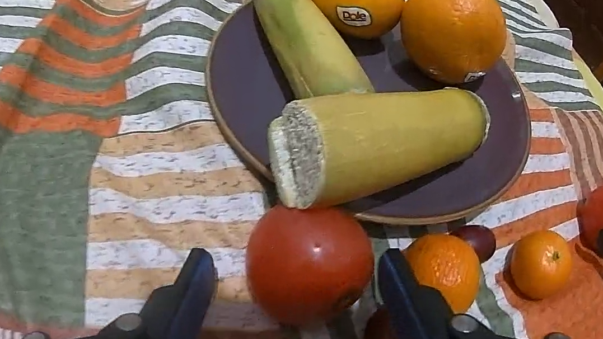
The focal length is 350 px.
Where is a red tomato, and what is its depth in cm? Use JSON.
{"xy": [310, 262], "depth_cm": 10.4}
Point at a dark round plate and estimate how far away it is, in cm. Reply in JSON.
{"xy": [247, 88], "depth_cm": 16.9}
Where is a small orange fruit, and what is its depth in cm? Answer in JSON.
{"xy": [443, 262], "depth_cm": 11.6}
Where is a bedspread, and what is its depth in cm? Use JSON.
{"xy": [45, 161], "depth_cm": 13.8}
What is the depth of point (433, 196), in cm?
14.7
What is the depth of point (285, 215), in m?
0.115
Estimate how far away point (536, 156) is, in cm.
18.1
